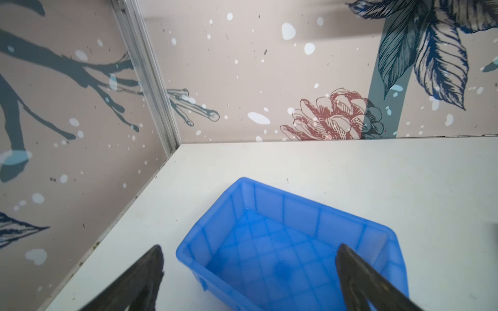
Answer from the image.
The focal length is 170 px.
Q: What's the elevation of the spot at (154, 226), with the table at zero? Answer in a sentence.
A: Its height is 0.0 centimeters.
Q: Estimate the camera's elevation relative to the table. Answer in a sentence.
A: The camera is at 23.1 centimeters.
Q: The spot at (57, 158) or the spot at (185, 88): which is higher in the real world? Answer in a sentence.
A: The spot at (185, 88) is higher.
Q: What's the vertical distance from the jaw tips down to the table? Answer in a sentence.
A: I'd estimate 13.8 centimeters.
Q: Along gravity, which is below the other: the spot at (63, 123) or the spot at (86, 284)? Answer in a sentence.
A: The spot at (86, 284) is lower.
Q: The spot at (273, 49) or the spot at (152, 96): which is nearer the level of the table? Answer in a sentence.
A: It's the spot at (152, 96).
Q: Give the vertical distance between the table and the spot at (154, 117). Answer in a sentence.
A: It's 7.8 centimeters up.
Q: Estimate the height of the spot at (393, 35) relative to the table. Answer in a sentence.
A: Its height is 20.6 centimeters.
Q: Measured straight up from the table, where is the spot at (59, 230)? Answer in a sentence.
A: Its height is 1.8 centimeters.
